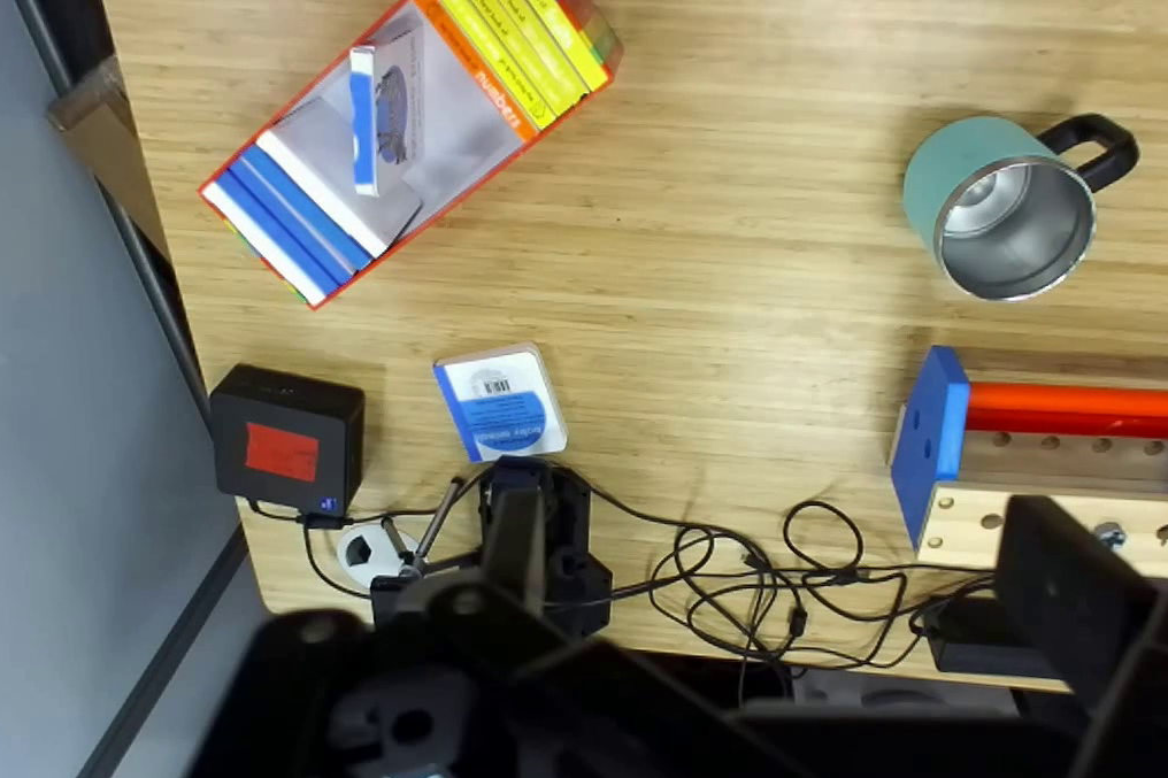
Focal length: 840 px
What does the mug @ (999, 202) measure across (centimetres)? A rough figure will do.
12

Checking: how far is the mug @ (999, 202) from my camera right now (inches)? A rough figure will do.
24

